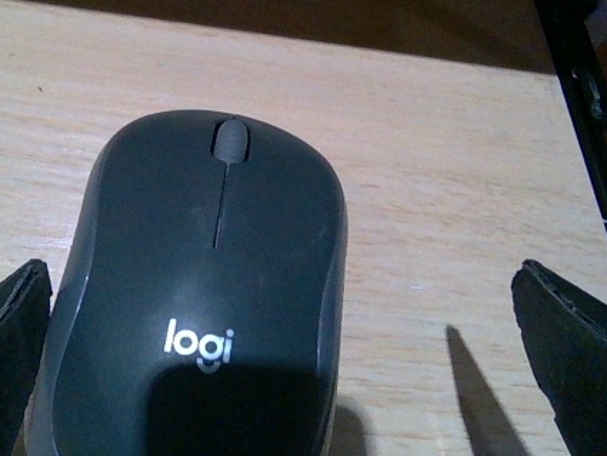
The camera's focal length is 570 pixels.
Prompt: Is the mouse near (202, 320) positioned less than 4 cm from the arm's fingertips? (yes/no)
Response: Yes

